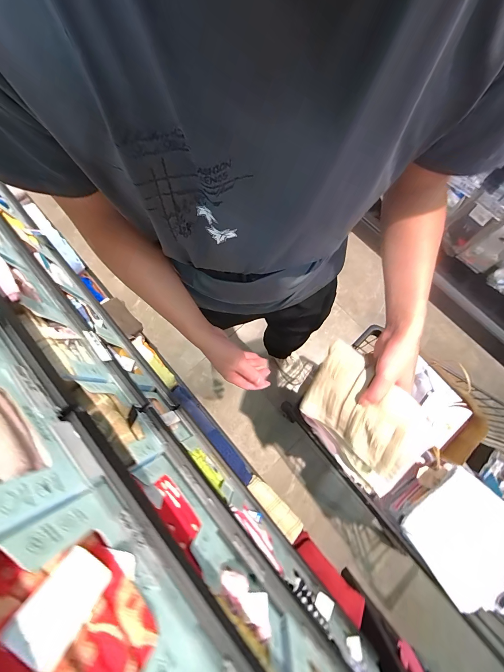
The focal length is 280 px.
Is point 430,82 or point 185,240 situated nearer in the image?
point 430,82

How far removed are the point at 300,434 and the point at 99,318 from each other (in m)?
0.966

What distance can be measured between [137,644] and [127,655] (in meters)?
0.013

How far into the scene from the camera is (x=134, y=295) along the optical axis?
4.869ft

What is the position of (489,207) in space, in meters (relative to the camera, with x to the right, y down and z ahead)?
(0.773, -0.417, 0.897)

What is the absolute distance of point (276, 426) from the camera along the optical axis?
1303 millimetres

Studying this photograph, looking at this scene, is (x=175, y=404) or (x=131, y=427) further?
(x=175, y=404)

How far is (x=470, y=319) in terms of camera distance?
138.2 centimetres

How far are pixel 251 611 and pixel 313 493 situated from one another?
0.827m

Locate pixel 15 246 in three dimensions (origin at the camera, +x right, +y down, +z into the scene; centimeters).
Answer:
(-64.1, -24.3, 75.0)

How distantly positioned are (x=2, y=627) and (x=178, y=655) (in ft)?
0.558

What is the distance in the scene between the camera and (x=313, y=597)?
70.3 centimetres

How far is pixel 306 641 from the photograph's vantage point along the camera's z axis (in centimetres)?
51.0

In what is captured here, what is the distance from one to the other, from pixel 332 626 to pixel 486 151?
1025 millimetres

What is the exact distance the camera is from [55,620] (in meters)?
0.217

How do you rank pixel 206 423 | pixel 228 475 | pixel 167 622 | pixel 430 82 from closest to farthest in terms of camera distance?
1. pixel 430 82
2. pixel 167 622
3. pixel 228 475
4. pixel 206 423

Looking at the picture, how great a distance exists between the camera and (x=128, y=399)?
64.4cm

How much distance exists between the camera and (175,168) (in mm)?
225

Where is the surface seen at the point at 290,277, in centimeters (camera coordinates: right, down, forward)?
(6.1, -9.2, 43.3)

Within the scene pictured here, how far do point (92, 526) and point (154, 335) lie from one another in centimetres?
118.6

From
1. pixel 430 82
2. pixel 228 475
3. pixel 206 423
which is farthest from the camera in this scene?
pixel 206 423

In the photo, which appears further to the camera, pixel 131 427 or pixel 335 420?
pixel 131 427

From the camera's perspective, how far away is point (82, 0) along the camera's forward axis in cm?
13.9
